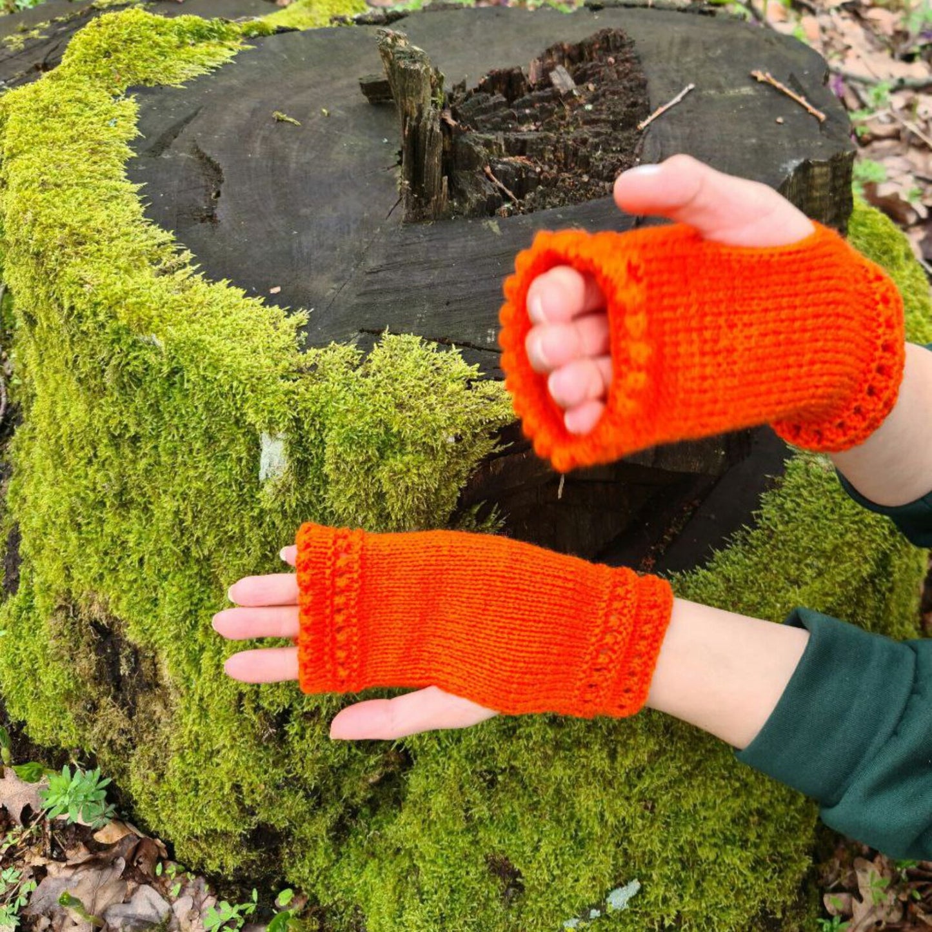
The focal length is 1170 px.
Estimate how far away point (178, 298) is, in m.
0.629
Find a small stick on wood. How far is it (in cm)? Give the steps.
Pixel: (787, 92)
Edges: (752, 71), (824, 117)
Span in pixels = sqrt((824 - 752)^2 + (117 - 71)^2) = 85 px
Real span ≈ 5.4 cm
Distance = focal length * real span / span in pixels = 1170 * 5.4 / 85 = 74.3 cm
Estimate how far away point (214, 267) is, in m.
0.646
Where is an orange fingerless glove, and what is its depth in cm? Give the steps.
Pixel: (716, 341)
Edges: (500, 341), (903, 338)
Span in pixels = sqrt((903 - 500)^2 + (341 - 338)^2) = 403 px
Real span ≈ 18.1 cm
Distance = focal length * real span / span in pixels = 1170 * 18.1 / 403 = 52.5 cm
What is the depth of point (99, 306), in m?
0.631
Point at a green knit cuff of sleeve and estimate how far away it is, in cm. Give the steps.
Pixel: (832, 707)
Edges: (789, 783), (873, 634)
Span in pixels = sqrt((873 - 789)^2 + (783 - 634)^2) = 171 px
Real span ≈ 8.7 cm
Distance = focal length * real span / span in pixels = 1170 * 8.7 / 171 = 59.5 cm
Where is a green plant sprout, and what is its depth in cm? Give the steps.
Pixel: (77, 797)
Edges: (41, 789), (115, 810)
Span in pixels = sqrt((115 - 41)^2 + (810 - 789)^2) = 77 px
Real span ≈ 4.7 cm
Distance = focal length * real span / span in pixels = 1170 * 4.7 / 77 = 71.4 cm
